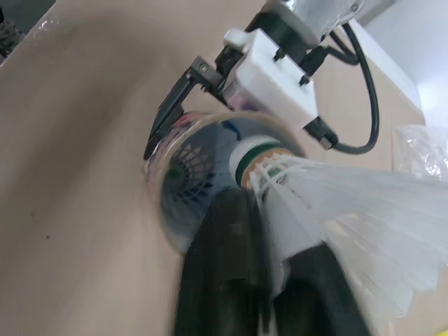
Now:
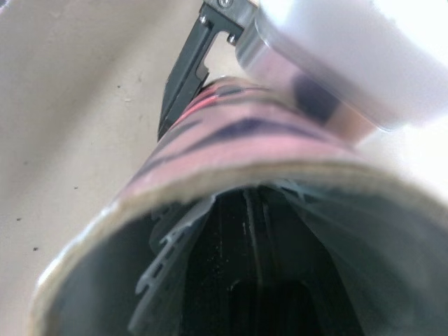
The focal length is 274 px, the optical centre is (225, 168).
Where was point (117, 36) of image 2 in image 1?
[105, 68]
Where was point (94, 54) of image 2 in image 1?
[89, 80]
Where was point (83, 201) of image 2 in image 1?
[87, 188]
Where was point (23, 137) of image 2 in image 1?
[37, 138]
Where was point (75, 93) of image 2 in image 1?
[76, 107]
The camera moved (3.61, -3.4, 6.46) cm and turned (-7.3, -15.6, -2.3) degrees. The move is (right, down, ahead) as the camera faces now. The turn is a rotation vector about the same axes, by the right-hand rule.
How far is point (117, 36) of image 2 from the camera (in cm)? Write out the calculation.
Same point in image 1: (105, 68)
Lens distortion: small
With the camera's turn undone = (105, 68) rotated by (7.3, 15.6, 2.3) degrees = (187, 32)
Shift in x = 187 - 117 = 70 px
Pixels from centre = 187 - 225 = -38 px
Depth = (focal length · move right - pixels from centre · move ahead) / shift = (274 · 3.61 - (-38) · 6.46) / 70 = (989.14 - (-245.48)) / 70 = 1234.62 / 70 = 17.6 cm
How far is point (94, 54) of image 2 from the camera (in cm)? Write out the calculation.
Same point in image 1: (89, 80)
Lens distortion: small
With the camera's turn undone = (89, 80) rotated by (7.3, 15.6, 2.3) degrees = (173, 46)
Shift in x = 173 - 94 = 79 px
Pixels from centre = 173 - 225 = -52 px
Depth = (focal length · move right - pixels from centre · move ahead) / shift = (274 · 3.61 - (-52) · 6.46) / 79 = (989.14 - (-335.92)) / 79 = 1325.06 / 79 = 16.8 cm
